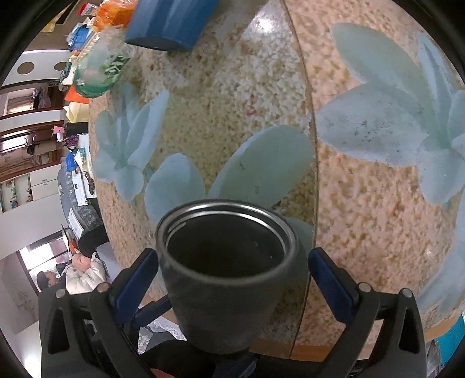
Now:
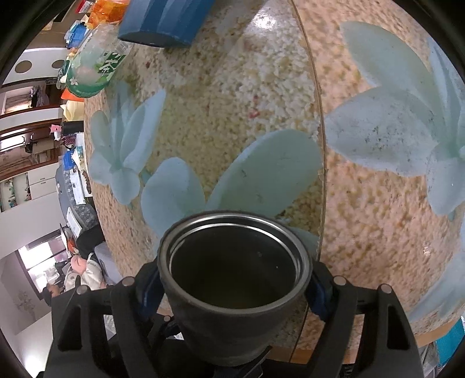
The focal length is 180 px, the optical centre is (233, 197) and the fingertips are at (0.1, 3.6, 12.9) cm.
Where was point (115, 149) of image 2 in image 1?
[120, 147]
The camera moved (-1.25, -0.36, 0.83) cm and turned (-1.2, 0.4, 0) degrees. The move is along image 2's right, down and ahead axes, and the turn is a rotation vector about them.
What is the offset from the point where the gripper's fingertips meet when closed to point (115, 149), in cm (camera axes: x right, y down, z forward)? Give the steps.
In image 1: (120, 147)
Lens distortion: too large to triangulate
Depth by eye ≈ 17.9 cm
Right of the camera ≈ -14.4 cm
Down from the camera ≈ -5.8 cm
Offset = (right, down, depth) - fingertips = (-14.4, -5.8, 17.9) - (0.1, 3.6, 12.9) = (-14.5, -9.4, 5.0) cm
Is that point where the fingertips would close? no
